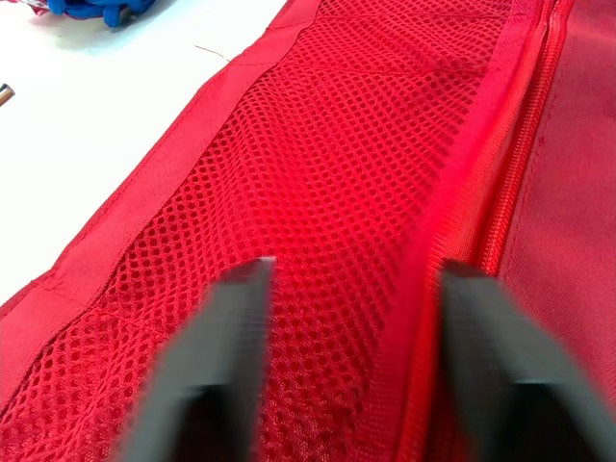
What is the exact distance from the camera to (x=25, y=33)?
0.976ft

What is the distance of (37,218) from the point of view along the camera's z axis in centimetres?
15.5

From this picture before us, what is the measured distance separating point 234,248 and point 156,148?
70 mm

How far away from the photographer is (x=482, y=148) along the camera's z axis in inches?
4.22

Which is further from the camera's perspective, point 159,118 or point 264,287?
point 159,118

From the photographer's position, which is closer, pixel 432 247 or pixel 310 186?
pixel 432 247

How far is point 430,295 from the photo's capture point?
0.280 ft

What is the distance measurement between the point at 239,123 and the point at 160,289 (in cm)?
6.9

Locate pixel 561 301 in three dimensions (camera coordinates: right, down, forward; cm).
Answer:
(6.0, 1.6, 8.8)

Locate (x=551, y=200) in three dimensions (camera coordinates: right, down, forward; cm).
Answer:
(6.6, -0.8, 10.1)

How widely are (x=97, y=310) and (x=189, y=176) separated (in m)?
0.052

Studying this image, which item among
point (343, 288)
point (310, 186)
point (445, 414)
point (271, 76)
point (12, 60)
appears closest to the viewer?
point (445, 414)

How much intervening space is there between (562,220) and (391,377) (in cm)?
6.3

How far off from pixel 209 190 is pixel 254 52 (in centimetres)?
8.5

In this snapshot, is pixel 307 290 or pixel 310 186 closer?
pixel 307 290

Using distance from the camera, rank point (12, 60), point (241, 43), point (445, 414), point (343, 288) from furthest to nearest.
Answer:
point (12, 60) > point (241, 43) > point (343, 288) > point (445, 414)

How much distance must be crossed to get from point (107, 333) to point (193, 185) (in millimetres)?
54

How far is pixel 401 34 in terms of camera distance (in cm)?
15.5

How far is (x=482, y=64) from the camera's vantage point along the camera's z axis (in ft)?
0.426

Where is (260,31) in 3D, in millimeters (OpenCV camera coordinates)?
(-28, -113, 211)

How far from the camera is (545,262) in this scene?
0.093m

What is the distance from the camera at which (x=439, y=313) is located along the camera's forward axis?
0.082 m

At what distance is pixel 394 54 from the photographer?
0.486 ft
